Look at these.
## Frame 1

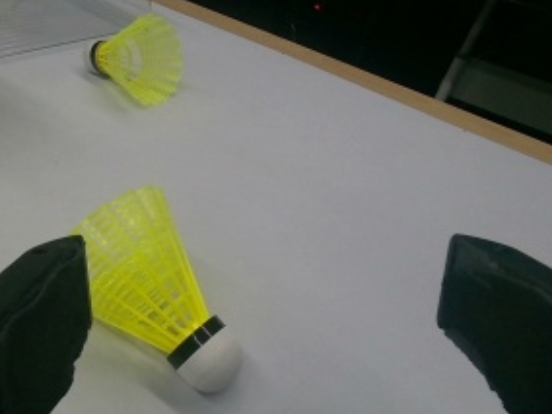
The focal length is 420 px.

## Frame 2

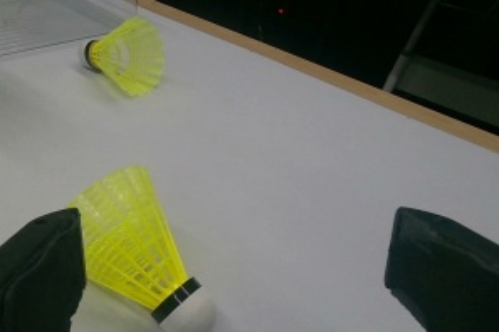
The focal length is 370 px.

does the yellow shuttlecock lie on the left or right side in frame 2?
Left.
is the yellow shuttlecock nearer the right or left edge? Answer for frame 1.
Left.
